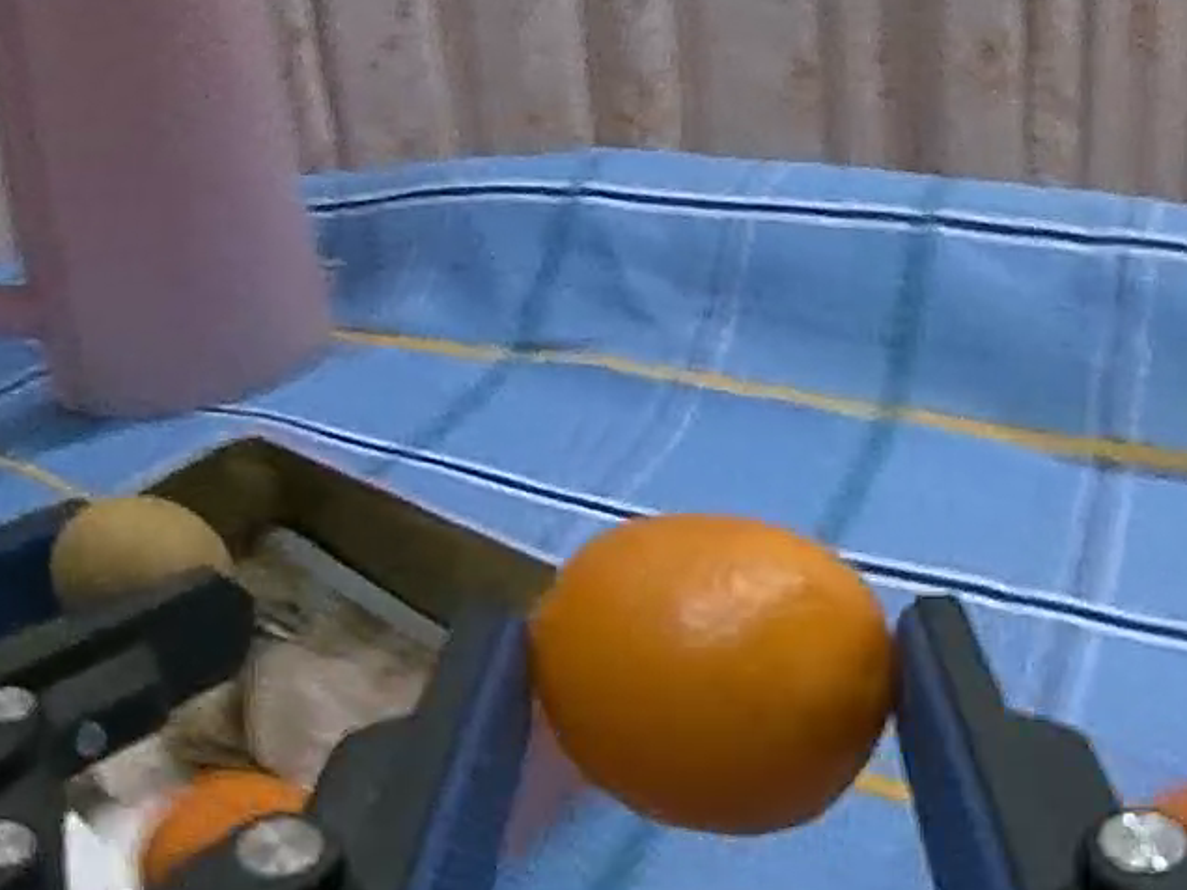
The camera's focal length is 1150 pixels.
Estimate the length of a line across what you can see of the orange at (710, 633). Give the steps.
Real size ≈ 3.4 cm
Opposite edges: (710, 515), (710, 831)
Size in pixels = 831 − 515 = 316 px
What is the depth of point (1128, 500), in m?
0.34
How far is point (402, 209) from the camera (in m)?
0.54
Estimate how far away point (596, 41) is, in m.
1.22
